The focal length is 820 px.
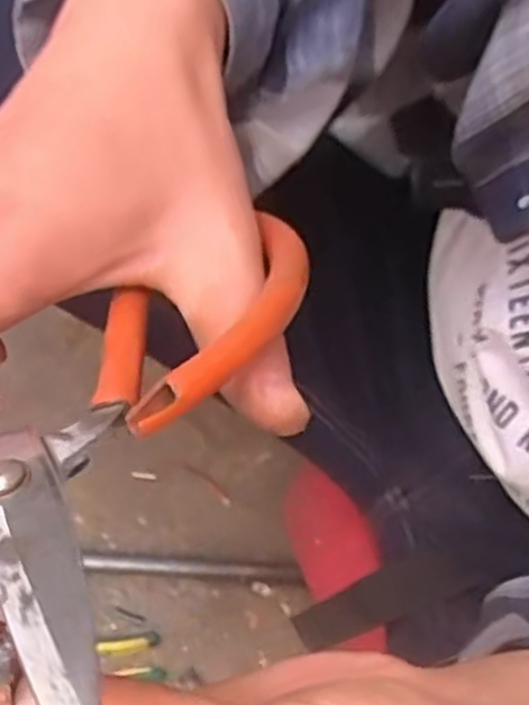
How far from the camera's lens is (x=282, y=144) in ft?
1.107

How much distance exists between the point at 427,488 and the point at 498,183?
0.686 ft

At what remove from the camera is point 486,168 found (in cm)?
30.9

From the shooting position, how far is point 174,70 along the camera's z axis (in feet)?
0.792

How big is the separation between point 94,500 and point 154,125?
0.598 meters

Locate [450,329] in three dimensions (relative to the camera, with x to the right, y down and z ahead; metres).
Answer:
(0.091, -0.007, 0.446)

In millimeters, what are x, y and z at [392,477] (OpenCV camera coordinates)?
(70, 73, 475)

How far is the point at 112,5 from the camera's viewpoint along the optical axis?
0.826 feet

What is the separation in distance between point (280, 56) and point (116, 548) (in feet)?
1.811

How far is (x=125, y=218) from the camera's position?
0.216m

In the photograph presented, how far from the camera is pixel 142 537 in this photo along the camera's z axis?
77.3 cm

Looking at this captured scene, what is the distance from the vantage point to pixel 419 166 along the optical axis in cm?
48.6

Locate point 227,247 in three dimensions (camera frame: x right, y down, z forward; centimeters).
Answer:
(-1.1, -2.5, 22.4)

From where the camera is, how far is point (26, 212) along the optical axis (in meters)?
0.204

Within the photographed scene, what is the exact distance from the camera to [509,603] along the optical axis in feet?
1.213
